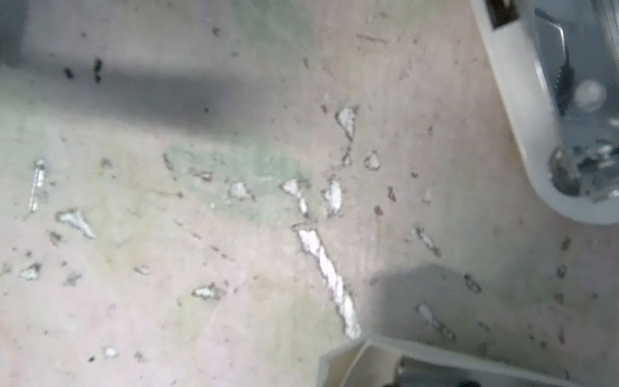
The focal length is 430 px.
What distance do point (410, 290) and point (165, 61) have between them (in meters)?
0.07

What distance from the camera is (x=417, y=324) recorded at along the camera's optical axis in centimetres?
9.8

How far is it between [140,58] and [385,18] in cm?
5.7

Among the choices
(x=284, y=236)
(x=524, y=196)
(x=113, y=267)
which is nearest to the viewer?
(x=524, y=196)

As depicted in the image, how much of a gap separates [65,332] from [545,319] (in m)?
0.12

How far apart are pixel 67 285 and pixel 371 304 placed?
0.268ft

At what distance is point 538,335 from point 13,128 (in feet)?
0.44

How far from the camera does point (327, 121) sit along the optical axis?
9.5cm

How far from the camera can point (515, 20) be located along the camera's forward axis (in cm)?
6.6

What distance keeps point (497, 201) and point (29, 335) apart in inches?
5.16

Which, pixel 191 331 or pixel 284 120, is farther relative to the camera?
pixel 191 331

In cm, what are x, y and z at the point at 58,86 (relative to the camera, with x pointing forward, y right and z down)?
(12.0, -5.6, -2.4)

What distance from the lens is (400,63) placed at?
0.09m

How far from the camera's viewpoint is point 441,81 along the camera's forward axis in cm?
8.3

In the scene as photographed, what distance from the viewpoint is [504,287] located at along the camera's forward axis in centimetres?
8.8

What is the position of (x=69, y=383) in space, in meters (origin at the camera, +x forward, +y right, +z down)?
(0.144, -0.062, 0.048)

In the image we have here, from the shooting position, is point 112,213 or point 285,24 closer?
point 285,24

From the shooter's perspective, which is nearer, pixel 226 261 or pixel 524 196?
pixel 524 196

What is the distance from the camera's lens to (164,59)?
0.350 ft

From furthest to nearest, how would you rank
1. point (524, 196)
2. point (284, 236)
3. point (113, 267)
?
point (113, 267) > point (284, 236) > point (524, 196)

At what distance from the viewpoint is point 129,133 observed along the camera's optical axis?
115mm

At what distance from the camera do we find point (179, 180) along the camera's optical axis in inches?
4.47

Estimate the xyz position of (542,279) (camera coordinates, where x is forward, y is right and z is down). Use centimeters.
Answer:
(8.4, 4.9, 1.7)
